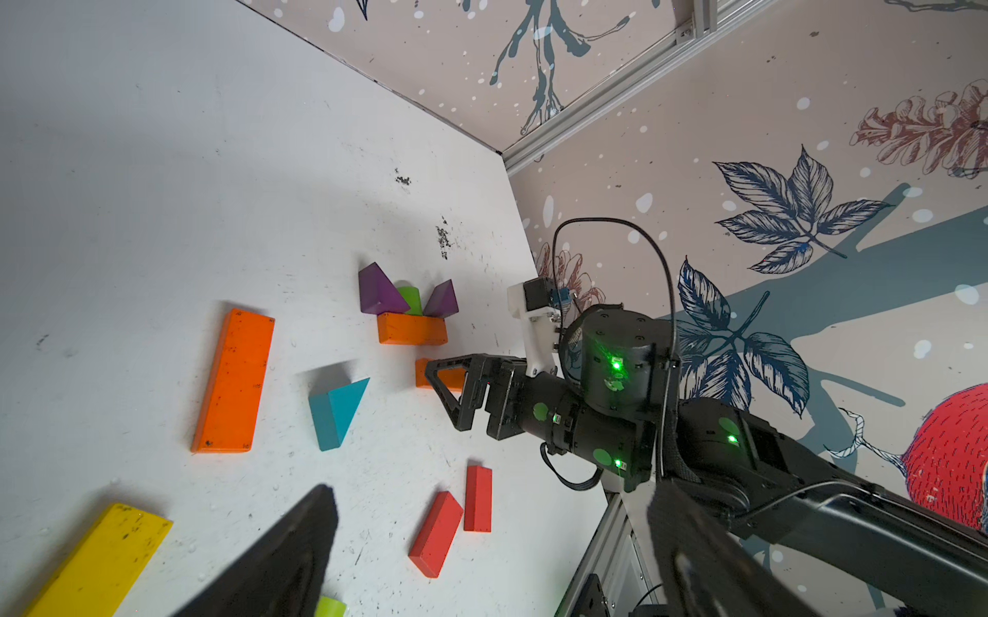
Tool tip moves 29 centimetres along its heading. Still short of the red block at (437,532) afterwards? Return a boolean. False
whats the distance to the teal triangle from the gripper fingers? 21.6 centimetres.
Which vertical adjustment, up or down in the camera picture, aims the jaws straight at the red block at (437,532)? Down.
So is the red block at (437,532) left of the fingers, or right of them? Left.
